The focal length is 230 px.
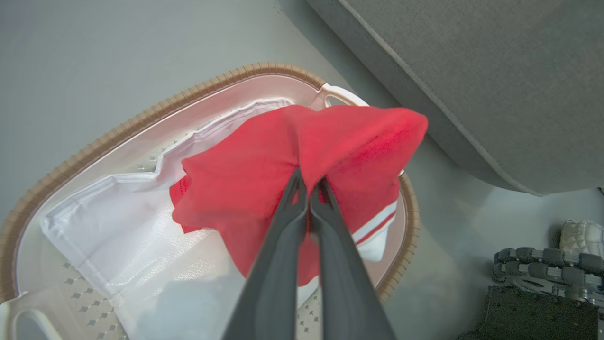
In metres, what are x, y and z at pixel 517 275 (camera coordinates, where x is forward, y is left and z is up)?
(0.305, -0.304, -0.148)

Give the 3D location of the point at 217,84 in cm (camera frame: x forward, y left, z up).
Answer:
(22.5, 8.1, 8.3)

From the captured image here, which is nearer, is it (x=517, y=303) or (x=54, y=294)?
(x=54, y=294)

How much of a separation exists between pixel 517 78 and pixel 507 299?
0.943ft

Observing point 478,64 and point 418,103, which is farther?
point 418,103

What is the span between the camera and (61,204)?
178 millimetres

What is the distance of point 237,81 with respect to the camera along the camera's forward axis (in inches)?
9.30

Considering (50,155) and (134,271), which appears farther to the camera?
(50,155)

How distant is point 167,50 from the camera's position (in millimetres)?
387

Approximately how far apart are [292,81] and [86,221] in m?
0.23

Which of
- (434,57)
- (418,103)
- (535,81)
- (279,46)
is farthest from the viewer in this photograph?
(279,46)

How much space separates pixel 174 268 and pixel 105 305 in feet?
0.21

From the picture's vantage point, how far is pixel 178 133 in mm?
238

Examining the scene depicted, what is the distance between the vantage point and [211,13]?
16.83 inches

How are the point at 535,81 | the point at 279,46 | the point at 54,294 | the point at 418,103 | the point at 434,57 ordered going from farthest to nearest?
the point at 279,46 → the point at 418,103 → the point at 434,57 → the point at 535,81 → the point at 54,294

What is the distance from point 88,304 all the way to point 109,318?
24mm

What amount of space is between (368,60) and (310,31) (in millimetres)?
177

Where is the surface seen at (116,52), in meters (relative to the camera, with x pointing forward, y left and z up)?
(0.364, 0.296, 0.188)

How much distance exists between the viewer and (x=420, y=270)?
35.4 cm

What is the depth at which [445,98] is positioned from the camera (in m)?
0.30

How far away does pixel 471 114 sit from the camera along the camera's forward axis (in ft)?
0.94

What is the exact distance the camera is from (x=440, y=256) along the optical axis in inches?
14.33

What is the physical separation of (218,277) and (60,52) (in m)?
0.42
